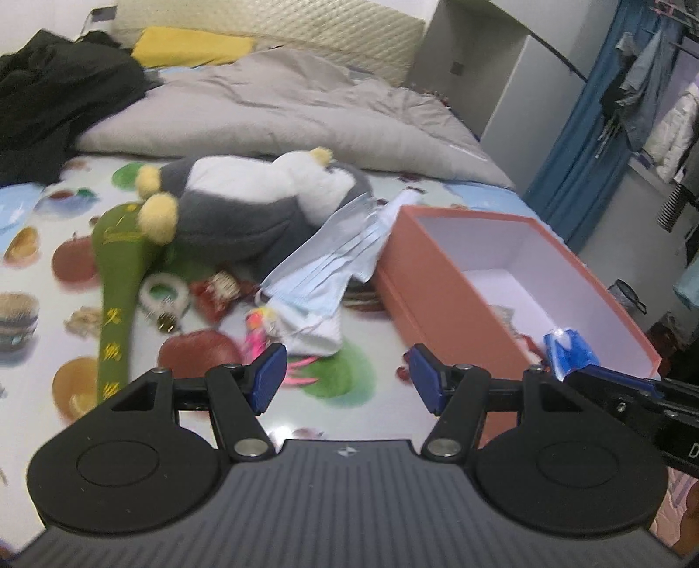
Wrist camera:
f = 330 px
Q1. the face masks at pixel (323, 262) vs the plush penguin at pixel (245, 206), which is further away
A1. The face masks.

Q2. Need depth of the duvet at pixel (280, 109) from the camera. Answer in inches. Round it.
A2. 26 in.

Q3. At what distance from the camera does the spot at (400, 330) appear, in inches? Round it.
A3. 15 in.

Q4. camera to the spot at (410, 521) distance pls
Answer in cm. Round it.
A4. 4 cm.

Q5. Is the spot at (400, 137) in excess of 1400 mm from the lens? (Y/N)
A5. N.

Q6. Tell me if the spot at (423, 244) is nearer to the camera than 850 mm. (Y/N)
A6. Y.

